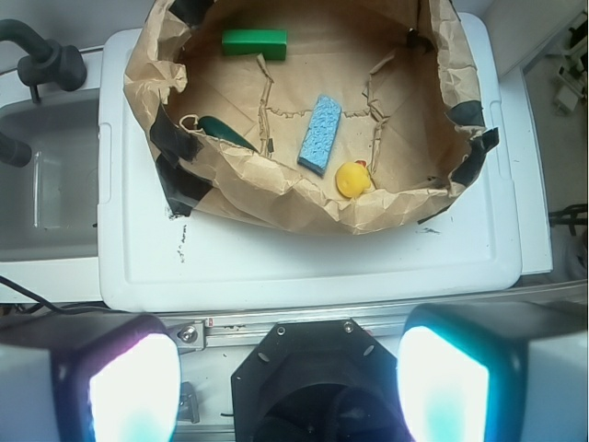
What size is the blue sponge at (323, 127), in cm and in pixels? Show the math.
Physical size ≈ 7.1 cm
Endpoints: (310, 168), (332, 99)
Size in the image = √((332 − 310)² + (168 − 99)²) = 72 px
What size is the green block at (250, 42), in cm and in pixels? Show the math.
Physical size ≈ 6.2 cm
Endpoints: (221, 41), (286, 45)
Size in the image = √((286 − 221)² + (45 − 41)²) = 65 px
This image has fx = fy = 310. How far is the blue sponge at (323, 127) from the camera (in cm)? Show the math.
Depth = focal length × physical size ÷ size in the image = 310 × 7.1 ÷ 72 = 30.6 cm
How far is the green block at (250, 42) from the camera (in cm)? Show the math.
Depth = focal length × physical size ÷ size in the image = 310 × 6.2 ÷ 65 = 29.6 cm
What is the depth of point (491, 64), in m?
0.315
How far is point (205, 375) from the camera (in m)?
0.294
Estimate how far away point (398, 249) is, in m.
0.298
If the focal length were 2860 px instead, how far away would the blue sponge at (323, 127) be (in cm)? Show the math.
Depth = focal length × physical size ÷ size in the image = 2860 × 7.1 ÷ 72 = 282.0 cm
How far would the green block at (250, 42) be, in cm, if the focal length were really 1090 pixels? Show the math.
Depth = focal length × physical size ÷ size in the image = 1090 × 6.2 ÷ 65 = 104.0 cm
